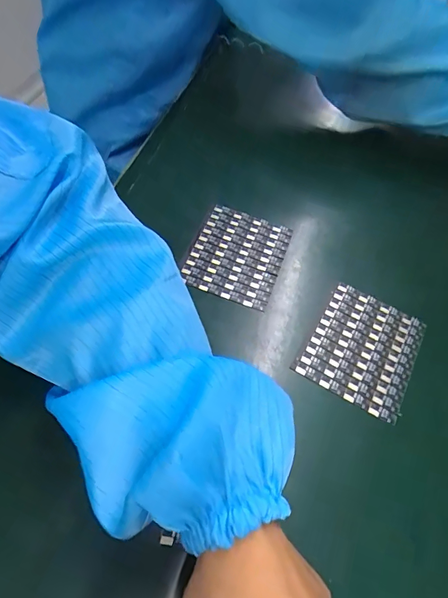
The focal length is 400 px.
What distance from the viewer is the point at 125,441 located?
0.659 feet

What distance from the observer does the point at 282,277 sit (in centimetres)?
34.6

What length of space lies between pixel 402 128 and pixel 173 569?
18.08 inches

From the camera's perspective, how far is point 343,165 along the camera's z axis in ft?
1.778

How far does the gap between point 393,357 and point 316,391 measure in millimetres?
71

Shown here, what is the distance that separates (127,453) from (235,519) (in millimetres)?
63

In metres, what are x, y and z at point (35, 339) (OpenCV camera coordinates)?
(-0.111, 0.024, 0.235)

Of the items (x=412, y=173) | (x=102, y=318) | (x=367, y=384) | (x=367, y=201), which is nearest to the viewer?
(x=102, y=318)

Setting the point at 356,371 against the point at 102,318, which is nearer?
the point at 102,318

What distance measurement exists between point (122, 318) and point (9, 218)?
0.264 ft

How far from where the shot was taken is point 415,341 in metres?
0.323

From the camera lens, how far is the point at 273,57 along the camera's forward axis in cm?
48.6

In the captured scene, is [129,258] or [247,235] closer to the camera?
[129,258]

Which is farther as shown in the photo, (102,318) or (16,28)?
(16,28)

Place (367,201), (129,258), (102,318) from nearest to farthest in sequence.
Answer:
(102,318) < (129,258) < (367,201)

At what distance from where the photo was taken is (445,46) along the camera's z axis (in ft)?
1.084

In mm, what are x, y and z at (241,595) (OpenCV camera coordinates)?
(7, 123, 165)

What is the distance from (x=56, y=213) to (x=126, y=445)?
0.144 meters

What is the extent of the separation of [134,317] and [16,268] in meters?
0.074

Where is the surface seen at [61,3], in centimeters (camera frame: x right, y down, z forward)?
(-21.1, -38.5, 51.7)

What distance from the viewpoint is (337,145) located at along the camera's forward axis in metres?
0.513

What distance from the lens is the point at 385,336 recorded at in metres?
0.322

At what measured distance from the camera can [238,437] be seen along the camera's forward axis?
0.639 feet
